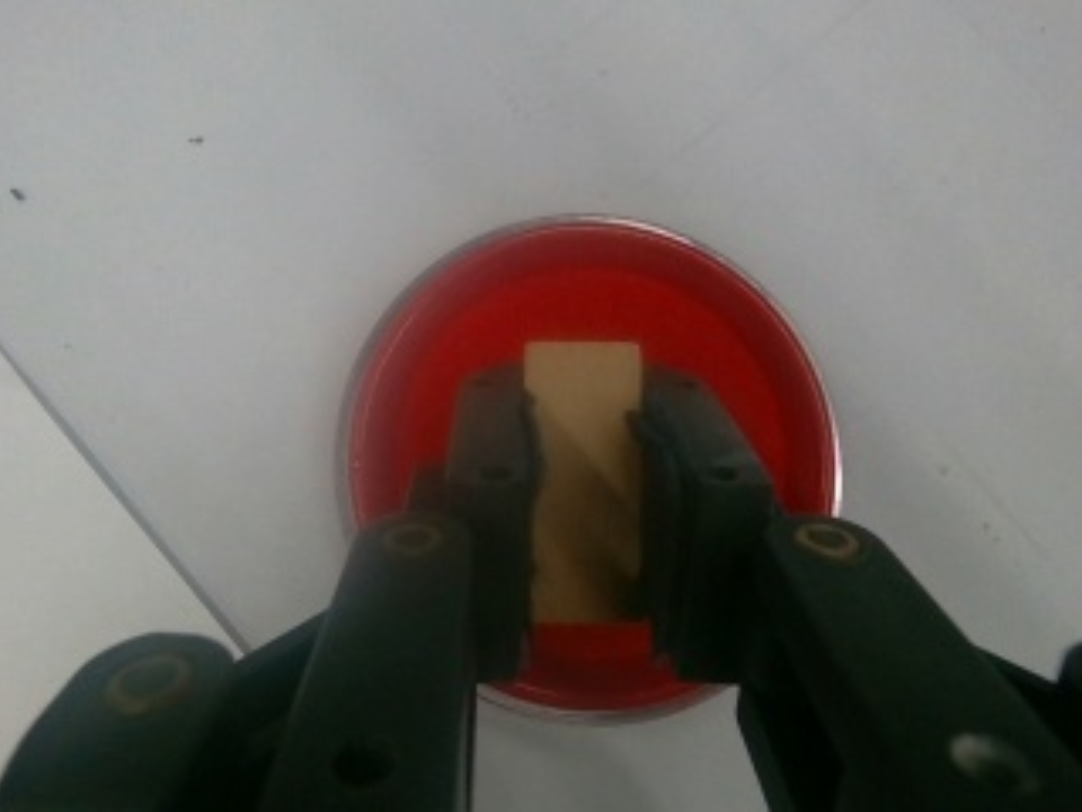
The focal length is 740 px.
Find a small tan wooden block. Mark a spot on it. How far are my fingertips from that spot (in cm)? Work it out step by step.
Where the fingertips would meet: at (574, 448), depth ≈ 11.2 cm
Small tan wooden block: at (579, 373), depth ≈ 9.3 cm
Forward = object depth - fingertip depth = 9.3 - 11.2 = -1.9 cm
Right of the fingertips ≈ -0.1 cm
Down from the fingertips ≈ -1.1 cm
Distance = √(forward² + right² + down²) = √((-1.9)² + (-0.1)² + (-1.1)²) = 2.2 cm
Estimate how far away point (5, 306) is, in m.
0.128
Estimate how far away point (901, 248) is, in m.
0.137
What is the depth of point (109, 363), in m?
0.127
